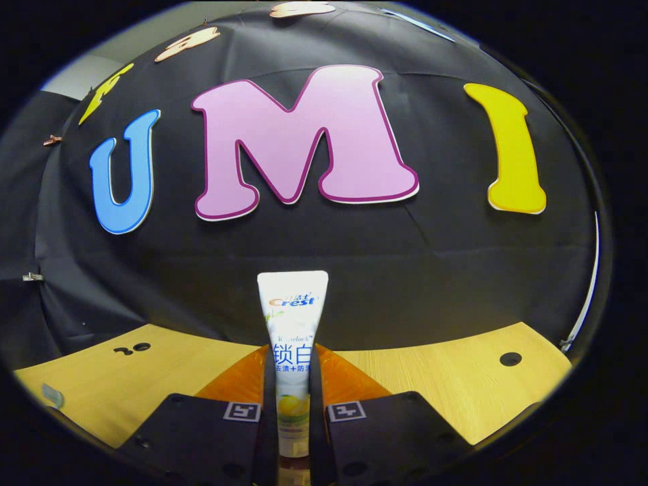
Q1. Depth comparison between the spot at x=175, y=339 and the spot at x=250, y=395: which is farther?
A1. spot at x=175, y=339

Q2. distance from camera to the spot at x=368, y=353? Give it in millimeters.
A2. 393

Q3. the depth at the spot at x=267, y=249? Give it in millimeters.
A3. 347

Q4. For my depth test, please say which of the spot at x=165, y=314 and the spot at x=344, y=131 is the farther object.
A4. spot at x=165, y=314

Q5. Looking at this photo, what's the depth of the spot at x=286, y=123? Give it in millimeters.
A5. 290

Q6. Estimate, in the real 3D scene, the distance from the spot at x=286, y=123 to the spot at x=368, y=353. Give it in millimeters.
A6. 505

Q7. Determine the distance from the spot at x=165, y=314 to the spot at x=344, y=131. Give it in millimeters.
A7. 646

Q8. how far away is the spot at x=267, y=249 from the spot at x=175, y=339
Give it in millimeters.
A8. 441

